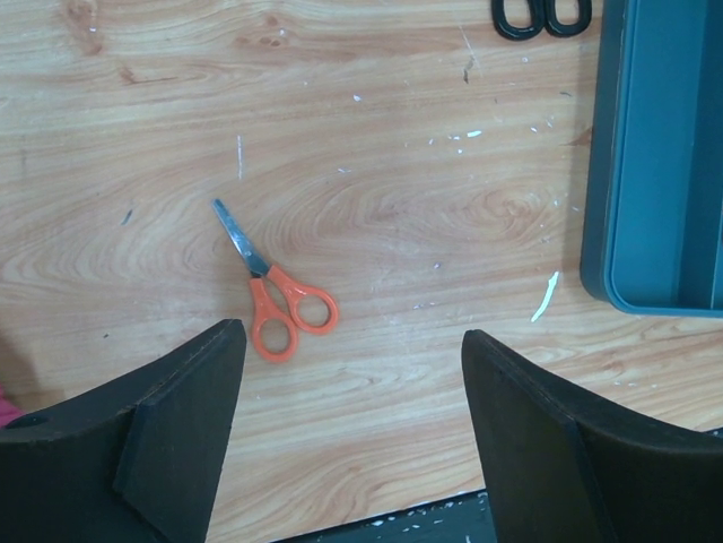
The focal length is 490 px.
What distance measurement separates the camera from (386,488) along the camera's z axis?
0.282 metres

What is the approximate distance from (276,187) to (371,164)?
0.054 m

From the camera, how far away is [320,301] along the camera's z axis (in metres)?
0.268

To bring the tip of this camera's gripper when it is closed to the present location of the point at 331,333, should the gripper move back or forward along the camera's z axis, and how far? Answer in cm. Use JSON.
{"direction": "forward", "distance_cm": 12.1}

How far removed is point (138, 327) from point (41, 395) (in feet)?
0.189

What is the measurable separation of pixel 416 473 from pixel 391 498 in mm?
20

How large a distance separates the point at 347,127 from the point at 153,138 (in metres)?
0.101

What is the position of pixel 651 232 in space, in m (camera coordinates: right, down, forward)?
(0.183, -0.025, 0.309)

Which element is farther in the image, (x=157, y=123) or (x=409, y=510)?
(x=409, y=510)

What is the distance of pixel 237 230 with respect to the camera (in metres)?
0.255

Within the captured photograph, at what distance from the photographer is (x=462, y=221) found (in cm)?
28.3

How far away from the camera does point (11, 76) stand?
0.751 feet

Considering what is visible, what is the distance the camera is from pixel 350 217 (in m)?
0.269

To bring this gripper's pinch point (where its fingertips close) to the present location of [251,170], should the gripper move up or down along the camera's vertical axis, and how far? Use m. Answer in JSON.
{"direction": "up", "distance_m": 0.073}

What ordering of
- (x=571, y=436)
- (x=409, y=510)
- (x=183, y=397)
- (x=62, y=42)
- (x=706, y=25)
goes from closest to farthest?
(x=571, y=436) < (x=183, y=397) < (x=62, y=42) < (x=409, y=510) < (x=706, y=25)

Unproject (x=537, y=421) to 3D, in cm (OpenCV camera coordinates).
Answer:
(3.2, 2.7, 8.9)

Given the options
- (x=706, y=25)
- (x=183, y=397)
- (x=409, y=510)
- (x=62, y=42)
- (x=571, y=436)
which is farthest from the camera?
(x=706, y=25)

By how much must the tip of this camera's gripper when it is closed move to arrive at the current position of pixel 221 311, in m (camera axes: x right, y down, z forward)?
(-0.071, 0.001, 0.107)

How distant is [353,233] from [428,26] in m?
0.123

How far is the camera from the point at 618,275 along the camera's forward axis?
0.306 metres

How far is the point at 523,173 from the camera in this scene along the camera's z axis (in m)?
0.290

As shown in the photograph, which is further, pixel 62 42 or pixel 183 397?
pixel 62 42

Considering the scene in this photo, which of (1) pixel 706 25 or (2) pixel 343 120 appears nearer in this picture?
(2) pixel 343 120

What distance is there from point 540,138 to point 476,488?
0.213 metres

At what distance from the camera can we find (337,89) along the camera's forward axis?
26.3 cm

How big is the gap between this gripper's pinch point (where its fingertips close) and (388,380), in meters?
0.137

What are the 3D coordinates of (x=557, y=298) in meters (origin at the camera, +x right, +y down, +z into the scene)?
(0.120, 0.016, 0.299)
